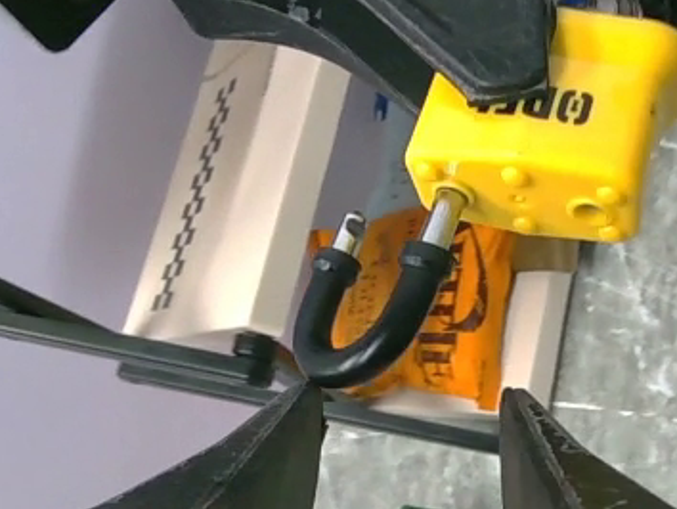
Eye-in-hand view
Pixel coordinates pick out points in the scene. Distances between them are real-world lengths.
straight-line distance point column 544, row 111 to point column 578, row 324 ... 406 mm.
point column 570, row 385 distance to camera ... 495 mm.
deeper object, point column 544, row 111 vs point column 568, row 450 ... Point column 544, row 111.
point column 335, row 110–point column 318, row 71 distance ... 23 mm.
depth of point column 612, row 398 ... 460 mm.
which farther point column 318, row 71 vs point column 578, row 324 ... Point column 578, row 324.
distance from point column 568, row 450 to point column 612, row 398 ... 392 mm.
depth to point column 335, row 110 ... 441 mm.
